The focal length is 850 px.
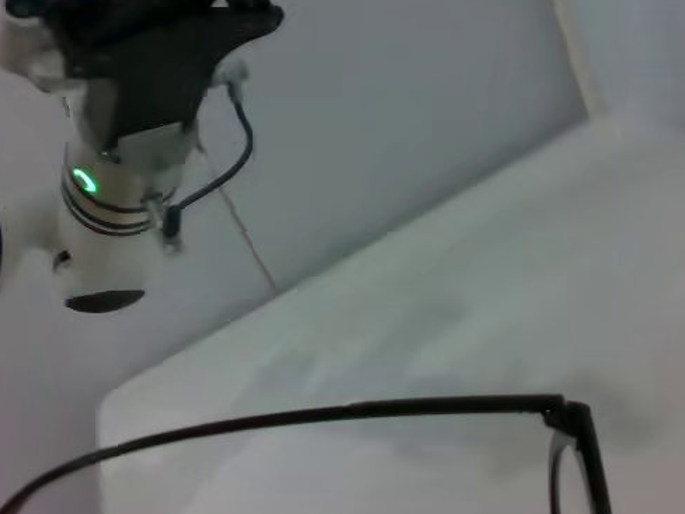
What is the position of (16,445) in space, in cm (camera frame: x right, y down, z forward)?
(-31.9, 18.5, 84.2)

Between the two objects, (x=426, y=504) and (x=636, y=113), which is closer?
(x=426, y=504)

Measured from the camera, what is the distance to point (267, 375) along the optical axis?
68.5 centimetres

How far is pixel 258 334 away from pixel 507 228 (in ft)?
0.778

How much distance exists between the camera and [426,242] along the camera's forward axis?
0.772 m

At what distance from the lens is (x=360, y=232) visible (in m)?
0.873

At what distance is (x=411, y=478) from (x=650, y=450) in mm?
138

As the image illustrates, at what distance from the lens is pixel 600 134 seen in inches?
32.36

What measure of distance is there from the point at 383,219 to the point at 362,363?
267mm

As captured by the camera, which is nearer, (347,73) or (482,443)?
(482,443)

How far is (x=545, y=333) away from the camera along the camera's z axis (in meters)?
0.574

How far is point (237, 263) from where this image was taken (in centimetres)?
84.4

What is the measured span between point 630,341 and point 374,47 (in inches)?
16.39

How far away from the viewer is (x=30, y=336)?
0.808 meters

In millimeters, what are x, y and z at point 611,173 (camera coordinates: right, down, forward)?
(233, -72, 737)

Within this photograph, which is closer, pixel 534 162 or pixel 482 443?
pixel 482 443

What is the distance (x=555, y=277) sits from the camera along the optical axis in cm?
62.9

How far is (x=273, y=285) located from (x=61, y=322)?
206mm

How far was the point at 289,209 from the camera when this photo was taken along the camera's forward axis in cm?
84.5

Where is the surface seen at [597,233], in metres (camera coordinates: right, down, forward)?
(0.198, -0.018, 0.659)

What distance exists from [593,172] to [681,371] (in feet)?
0.989
